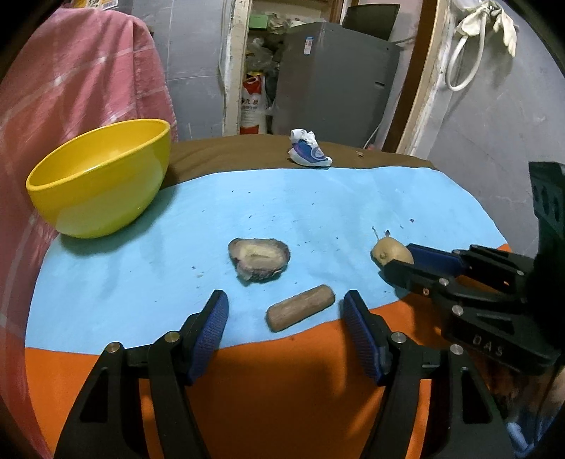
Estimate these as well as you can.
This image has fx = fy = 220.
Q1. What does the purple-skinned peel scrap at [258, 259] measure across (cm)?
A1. 3.6cm.

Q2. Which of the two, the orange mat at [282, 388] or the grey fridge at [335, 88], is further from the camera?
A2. The grey fridge.

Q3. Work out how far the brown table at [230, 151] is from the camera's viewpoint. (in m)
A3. 0.219m.

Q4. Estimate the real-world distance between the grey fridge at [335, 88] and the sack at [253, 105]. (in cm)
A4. 64.8cm.

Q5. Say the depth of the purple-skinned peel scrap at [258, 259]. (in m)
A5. 0.126m.

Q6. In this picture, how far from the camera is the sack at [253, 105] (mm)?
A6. 1262mm.

